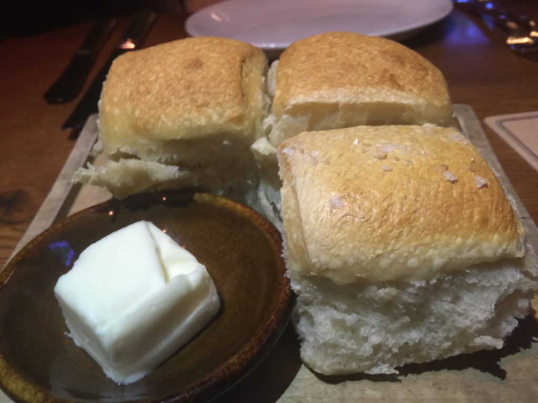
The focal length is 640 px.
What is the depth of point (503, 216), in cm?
18.2
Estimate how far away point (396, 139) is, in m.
0.198
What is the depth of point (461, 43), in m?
0.383
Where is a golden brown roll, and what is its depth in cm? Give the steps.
Location: (183, 116)
Endpoints: (76, 177), (266, 72)
Size in pixels = √((266 − 76)² + (177 − 72)²) = 217 px
Real size ≈ 7.7 cm
Depth = focal length × real size ÷ size in pixels = 640 × 7.7 ÷ 217 = 22.7 cm
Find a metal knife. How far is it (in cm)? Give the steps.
Location: (96, 85)
Endpoints: (68, 128), (150, 11)
Size in pixels = √((150 − 68)² + (128 − 11)²) = 143 px
Real size ≈ 8.0 cm
Depth = focal length × real size ÷ size in pixels = 640 × 8.0 ÷ 143 = 35.8 cm
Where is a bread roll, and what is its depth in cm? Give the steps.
Location: (346, 92)
Endpoints: (266, 119), (435, 67)
Size in pixels = √((435 − 266)² + (119 − 67)²) = 177 px
Real size ≈ 6.1 cm
Depth = focal length × real size ÷ size in pixels = 640 × 6.1 ÷ 177 = 22.1 cm
